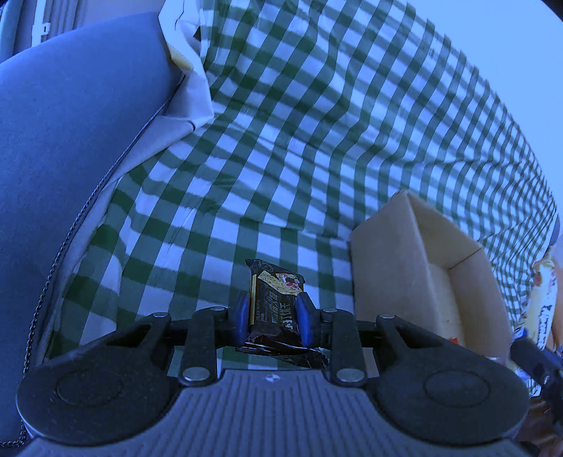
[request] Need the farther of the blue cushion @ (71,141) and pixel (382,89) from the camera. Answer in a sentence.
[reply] Pixel (382,89) is the farther one.
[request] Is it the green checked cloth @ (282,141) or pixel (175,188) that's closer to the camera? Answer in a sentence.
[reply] The nearer one is pixel (175,188).
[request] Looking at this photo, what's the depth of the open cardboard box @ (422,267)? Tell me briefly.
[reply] About 267mm from the camera.
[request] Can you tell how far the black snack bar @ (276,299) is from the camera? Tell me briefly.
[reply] Somewhere near 148mm.
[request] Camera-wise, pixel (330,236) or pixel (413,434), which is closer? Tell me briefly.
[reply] Looks like pixel (413,434).
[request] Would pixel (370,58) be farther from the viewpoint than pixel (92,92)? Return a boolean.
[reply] True
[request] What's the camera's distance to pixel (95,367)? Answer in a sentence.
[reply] I'd say 53mm.
